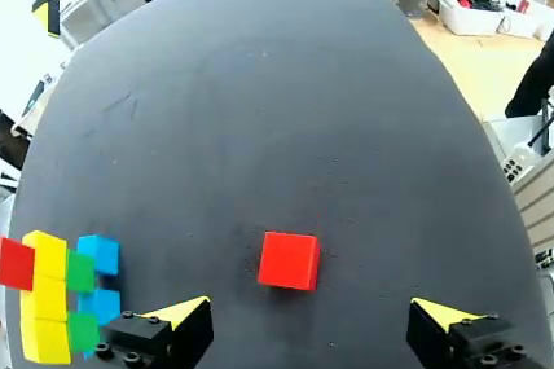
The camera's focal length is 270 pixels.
To list the green cube at pixel (79, 264) ahead of the red cube at pixel (289, 254) when naming things across the image from one edge to the other, which edge, right or left, do you begin at? Return JSON.
=> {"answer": "left"}
Is it untrue that the red cube at pixel (289, 254) is not left of the green cube at pixel (79, 264)? Return JSON.
=> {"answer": "no"}
